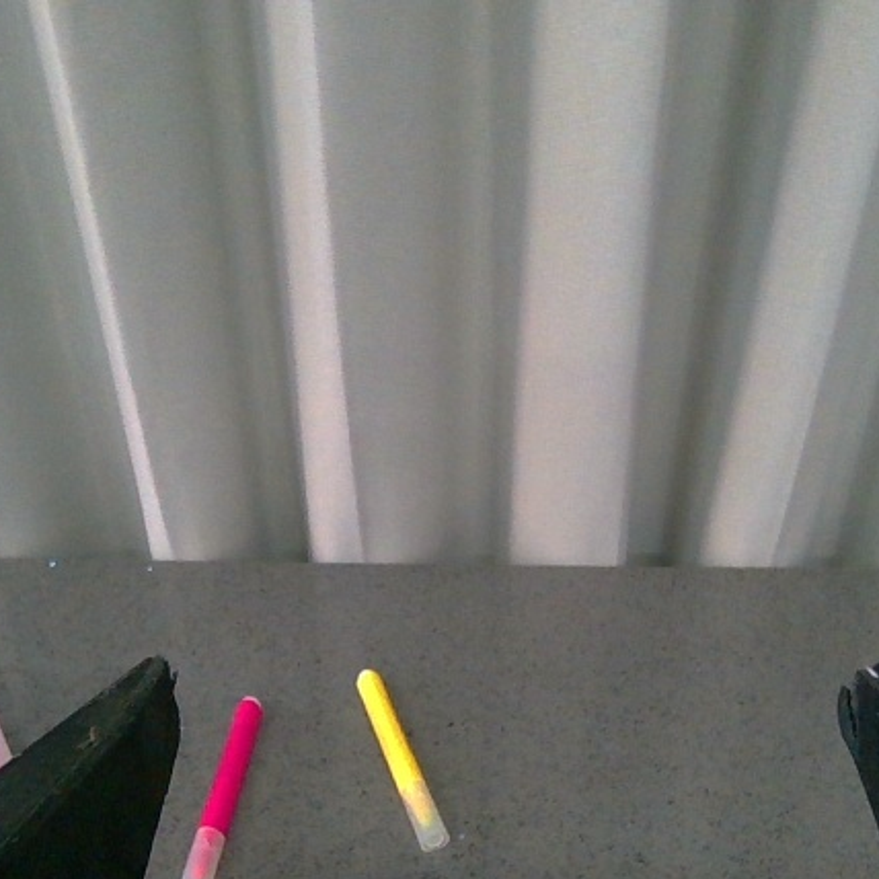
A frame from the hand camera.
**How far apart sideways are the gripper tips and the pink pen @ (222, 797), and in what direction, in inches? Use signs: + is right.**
-4.8

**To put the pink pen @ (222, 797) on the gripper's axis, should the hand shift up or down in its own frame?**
down

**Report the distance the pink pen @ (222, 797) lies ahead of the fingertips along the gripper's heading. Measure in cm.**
22.3

